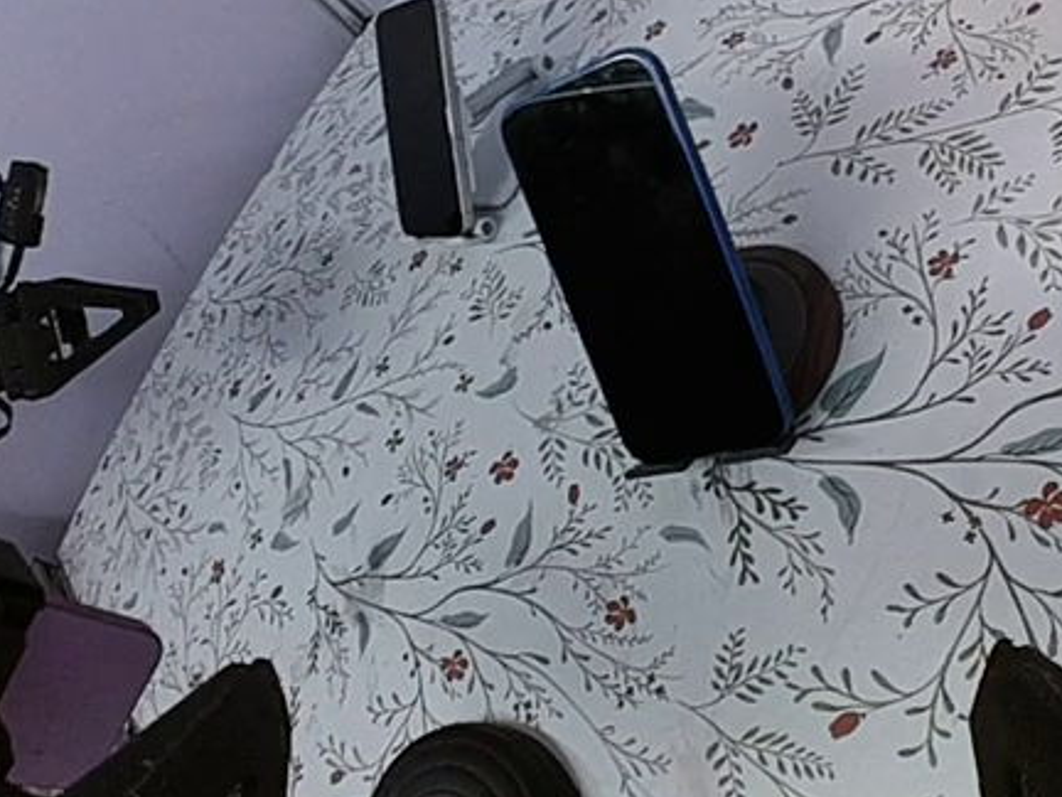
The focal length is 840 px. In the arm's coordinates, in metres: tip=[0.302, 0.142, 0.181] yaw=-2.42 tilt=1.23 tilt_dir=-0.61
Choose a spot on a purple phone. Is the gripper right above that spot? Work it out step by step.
Purple phone: pixel (82, 677)
Spot straight below the gripper: (959, 783)
Offset right in the image ≈ -0.204 m
Offset up in the image ≈ 0.021 m
Image right, in the arm's axes = (cos(yaw), sin(yaw)) = (cos(-2.42), sin(-2.42)) = (-0.751, -0.661)
Image up, in the arm's axes = (-sin(yaw), cos(yaw)) = (0.661, -0.751)
Move = offset right · image right + offset up · image up = -0.204 · (-0.751, -0.661) + 0.021 · (0.661, -0.751) = (0.167, 0.119) m
Goal = tip + move = (0.302, 0.142) + (0.167, 0.119) = (0.469, 0.261) m
Distance to move = √(0.167² + 0.119²) = 0.205 m
Lined up (within 0.02 m)? 0.205 ≥ 0.02, so no
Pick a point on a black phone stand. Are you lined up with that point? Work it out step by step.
Black phone stand: pixel (797, 301)
Spot straight below the gripper: (959, 783)
Offset right in the image ≈ -0.024 m
Offset up in the image ≈ 0.186 m
Image right, in the arm's axes = (cos(yaw), sin(yaw)) = (cos(-2.42), sin(-2.42)) = (-0.751, -0.661)
Image up, in the arm's axes = (-sin(yaw), cos(yaw)) = (0.661, -0.751)
Move = offset right · image right + offset up · image up = -0.024 · (-0.751, -0.661) + 0.186 · (0.661, -0.751) = (0.141, -0.124) m
Goal = tip + move = (0.302, 0.142) + (0.141, -0.124) = (0.443, 0.018) m
Distance to move = √(0.141² + (-0.124)²) = 0.188 m
Lined up (within 0.02 m)? 0.188 ≥ 0.02, so no
